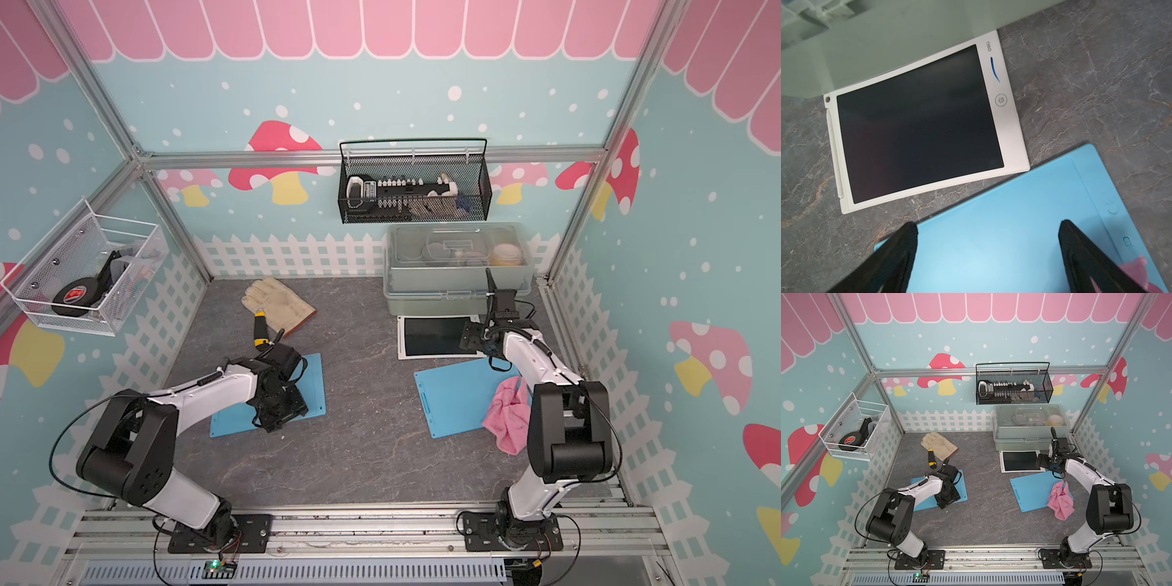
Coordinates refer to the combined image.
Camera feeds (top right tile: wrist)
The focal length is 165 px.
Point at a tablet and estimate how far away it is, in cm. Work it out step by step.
Pixel: (919, 124)
Edges: (906, 64), (936, 189)
Apparent size = sqrt((936 - 906)^2 + (189 - 64)^2) = 129 px
Actual size: about 15.4 cm
Depth = focal length * actual size / apparent size = 165 * 15.4 / 129 = 19.7 cm
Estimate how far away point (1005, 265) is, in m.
0.182
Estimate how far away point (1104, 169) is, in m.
0.169
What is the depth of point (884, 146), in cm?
21.5
